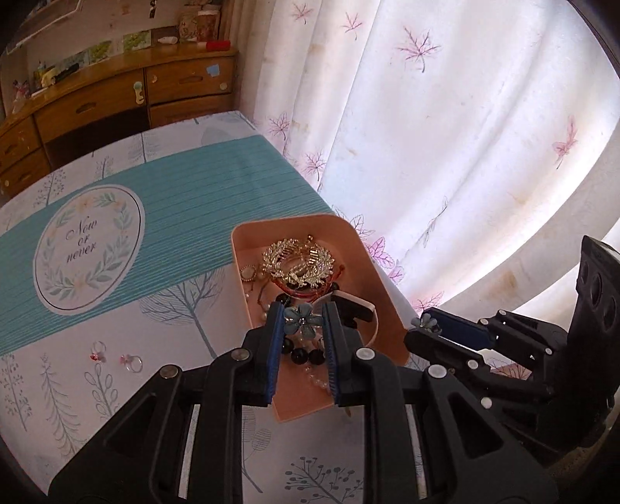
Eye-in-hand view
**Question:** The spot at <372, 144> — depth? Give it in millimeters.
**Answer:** 334

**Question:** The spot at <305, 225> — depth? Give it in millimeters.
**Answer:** 258

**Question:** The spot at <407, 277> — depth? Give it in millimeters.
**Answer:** 346

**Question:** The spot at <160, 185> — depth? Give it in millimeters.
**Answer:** 289

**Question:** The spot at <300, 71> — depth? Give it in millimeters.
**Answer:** 485

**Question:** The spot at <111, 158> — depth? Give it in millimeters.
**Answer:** 300

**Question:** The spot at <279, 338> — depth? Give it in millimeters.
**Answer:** 90

